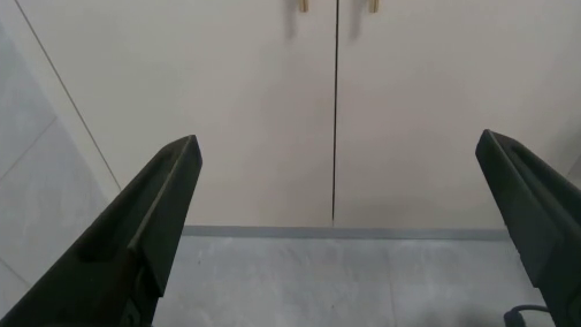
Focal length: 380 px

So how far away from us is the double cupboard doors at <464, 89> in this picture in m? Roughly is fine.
Around 0.49 m.

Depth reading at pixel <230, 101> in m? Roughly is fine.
Its depth is about 0.53 m.

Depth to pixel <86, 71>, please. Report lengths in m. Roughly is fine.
Around 0.51 m.

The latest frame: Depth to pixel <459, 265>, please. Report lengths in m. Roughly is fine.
Depth: 0.77 m.

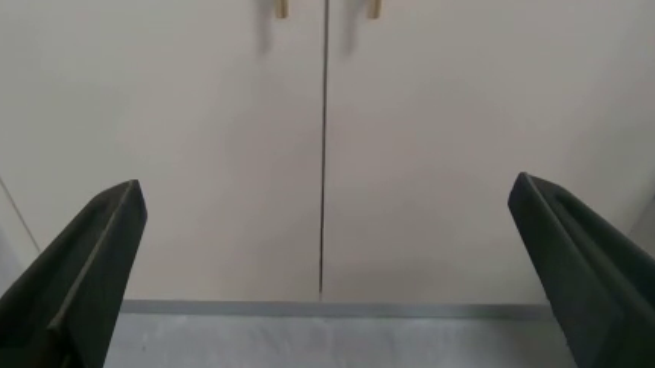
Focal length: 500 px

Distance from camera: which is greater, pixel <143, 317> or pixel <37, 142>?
That's pixel <143, 317>.

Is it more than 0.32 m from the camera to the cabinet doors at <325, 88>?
yes

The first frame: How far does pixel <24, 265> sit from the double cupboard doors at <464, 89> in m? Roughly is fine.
It comes to 0.65 m.

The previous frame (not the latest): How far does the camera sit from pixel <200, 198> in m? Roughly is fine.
Depth: 0.68 m.

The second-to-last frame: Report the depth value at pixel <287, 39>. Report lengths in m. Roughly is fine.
Maybe 0.46 m.

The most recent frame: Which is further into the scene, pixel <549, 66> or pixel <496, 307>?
Pixel <496, 307> is farther.

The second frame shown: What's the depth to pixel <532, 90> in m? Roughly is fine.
Pixel <532, 90> sits about 0.51 m away.

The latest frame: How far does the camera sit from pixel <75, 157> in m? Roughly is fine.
It's 0.53 m away.

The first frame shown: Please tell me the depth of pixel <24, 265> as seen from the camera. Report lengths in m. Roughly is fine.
0.54 m or so.

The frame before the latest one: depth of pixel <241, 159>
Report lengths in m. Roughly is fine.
I'd estimate 0.61 m.

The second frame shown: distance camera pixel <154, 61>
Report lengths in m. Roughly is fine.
Depth: 0.46 m.

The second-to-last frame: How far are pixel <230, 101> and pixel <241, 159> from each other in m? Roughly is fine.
I get 0.11 m.

